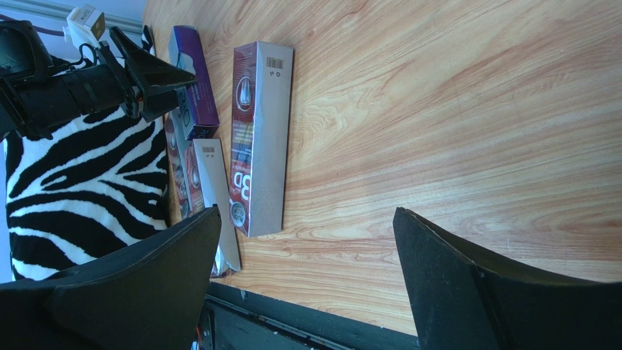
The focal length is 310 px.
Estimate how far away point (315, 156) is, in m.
0.30
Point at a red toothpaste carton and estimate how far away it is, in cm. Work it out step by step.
Position in the image: (262, 59)
Edge pixels: (251, 236), (264, 42)
Size in pixels = sqrt((264 - 251)**2 + (236 - 42)**2) = 194 px
Physical size ~ 19.2 cm
Depth = focal length * physical size / size in pixels = 310 * 19.2 / 194 = 30.7 cm
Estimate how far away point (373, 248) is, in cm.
24.6
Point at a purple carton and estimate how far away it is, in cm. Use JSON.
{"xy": [195, 96], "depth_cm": 47.6}
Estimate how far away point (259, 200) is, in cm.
32.5
